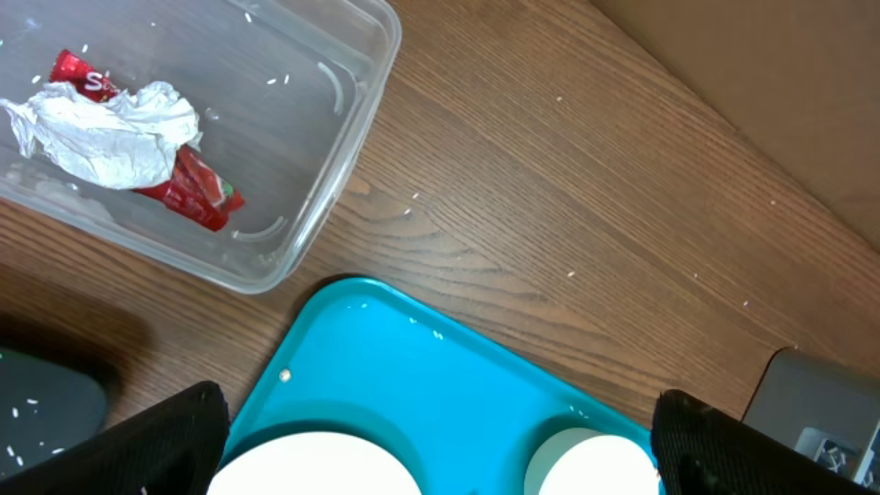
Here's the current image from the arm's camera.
**Question:** Where would you grab the red wrapper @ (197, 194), its right or left side, to pull it in toward the middle of the image?
**Answer:** Right

**Question:** Suppose someone pokes the red wrapper so it slides left in the picture; does it go toward the centre or away from the centre of the frame?
**Answer:** Away from the centre

